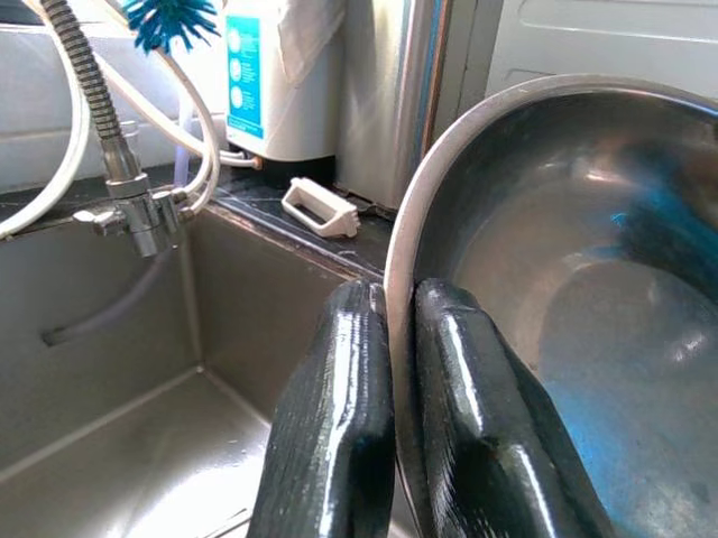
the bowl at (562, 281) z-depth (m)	0.15
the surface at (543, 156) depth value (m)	0.15
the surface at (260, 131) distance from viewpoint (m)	0.42
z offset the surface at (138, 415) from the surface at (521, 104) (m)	0.34
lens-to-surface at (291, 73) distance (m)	0.38
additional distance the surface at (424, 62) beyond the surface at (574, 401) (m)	0.22
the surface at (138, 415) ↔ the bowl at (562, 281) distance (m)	0.46
